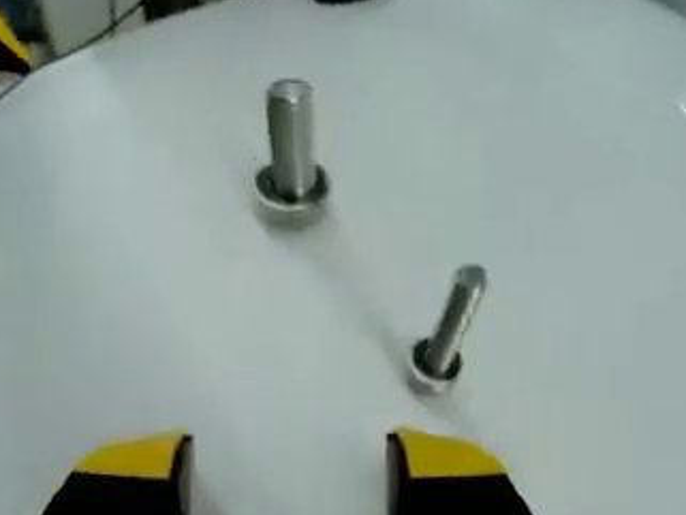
Estimate the distance that separates the surface at <567, 154> and the surface at <116, 261>. I need it in meters.
Answer:
0.271 metres
How much more remote from the camera is the surface at <257, 114> than the surface at <116, 261> (meters)?
Answer:
0.088 metres
From the camera's point of view, is the surface at <357, 229> more than 0.4 metres away?
Answer:
No
